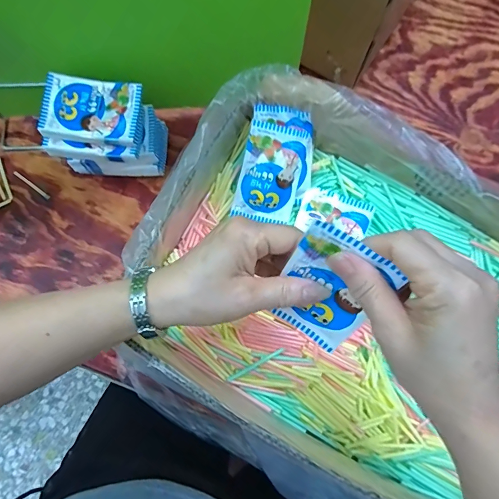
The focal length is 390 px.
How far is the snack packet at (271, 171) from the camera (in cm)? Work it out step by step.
Edges: (286, 126), (264, 222)
Physical span ≈ 10.7 cm
Apparent span = sqrt((286 - 264)^2 + (222 - 126)^2) = 98 px
Depth = focal length * physical span / apparent span = 390 * 10.7 / 98 = 42.6 cm
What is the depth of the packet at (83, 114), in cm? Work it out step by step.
Edges: (41, 104), (139, 116)
Physical span ≈ 11.1 cm
Apparent span = sqrt((139 - 41)^2 + (116 - 104)^2) = 99 px
Depth = focal length * physical span / apparent span = 390 * 11.1 / 99 = 43.7 cm
